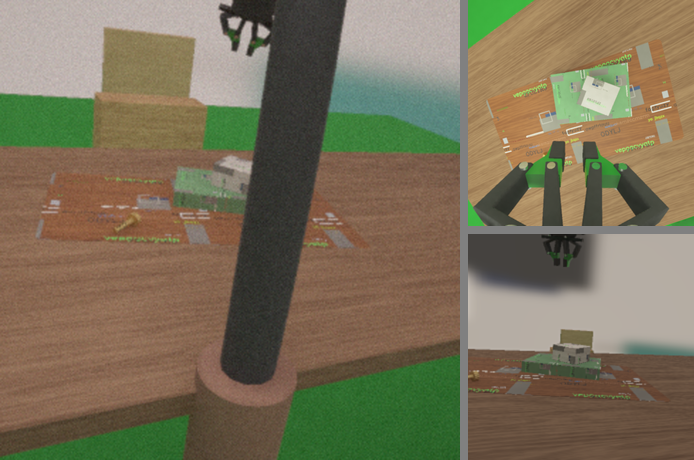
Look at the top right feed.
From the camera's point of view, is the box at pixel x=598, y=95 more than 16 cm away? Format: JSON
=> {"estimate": true}
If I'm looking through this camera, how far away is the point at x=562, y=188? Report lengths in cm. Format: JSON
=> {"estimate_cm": 36.9}
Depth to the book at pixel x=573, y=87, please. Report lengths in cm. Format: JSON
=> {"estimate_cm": 30.4}
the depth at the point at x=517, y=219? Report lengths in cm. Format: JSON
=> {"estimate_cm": 39.6}
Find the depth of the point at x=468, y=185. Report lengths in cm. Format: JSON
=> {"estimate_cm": 39.7}
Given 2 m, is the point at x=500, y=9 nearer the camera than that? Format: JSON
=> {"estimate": true}
